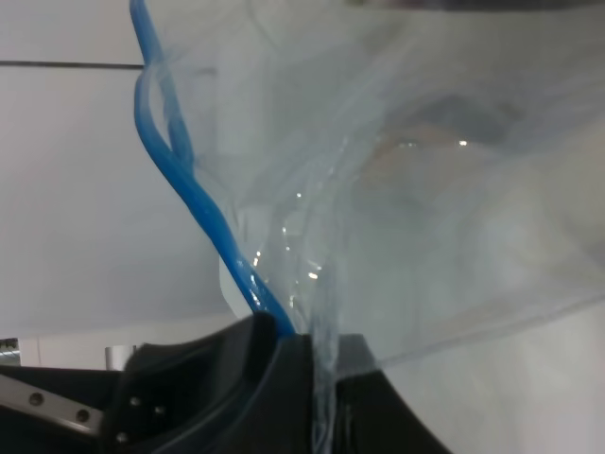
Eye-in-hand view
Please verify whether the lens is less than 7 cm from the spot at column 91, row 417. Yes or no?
no
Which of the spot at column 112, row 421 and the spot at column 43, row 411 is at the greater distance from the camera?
the spot at column 112, row 421
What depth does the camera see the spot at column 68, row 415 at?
9.3 cm
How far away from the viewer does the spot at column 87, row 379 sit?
10.1 cm
